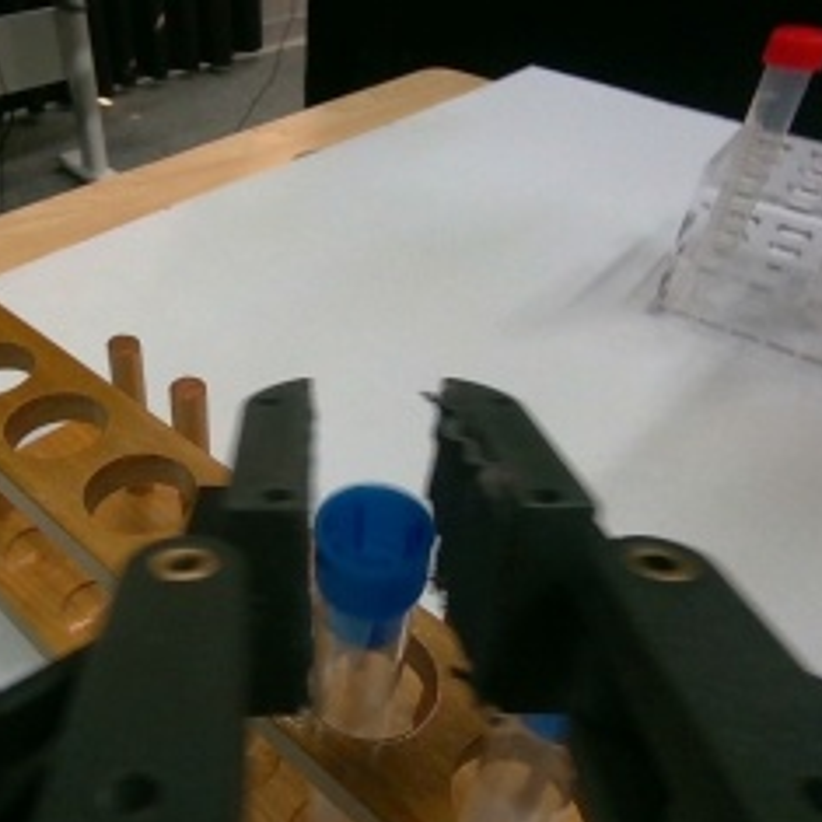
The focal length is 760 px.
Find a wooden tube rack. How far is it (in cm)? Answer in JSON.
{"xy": [78, 480], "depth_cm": 15.7}
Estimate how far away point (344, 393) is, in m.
0.32
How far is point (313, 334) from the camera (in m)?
0.35
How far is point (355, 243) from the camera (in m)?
0.41
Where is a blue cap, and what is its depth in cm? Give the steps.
Position in the image: (372, 522)
Opposite edges: (374, 487), (374, 617)
Size in the image = 617 - 487 = 130 px
Real size: about 1.6 cm
Depth = focal length * real size / size in the image = 760 * 1.6 / 130 = 9.4 cm
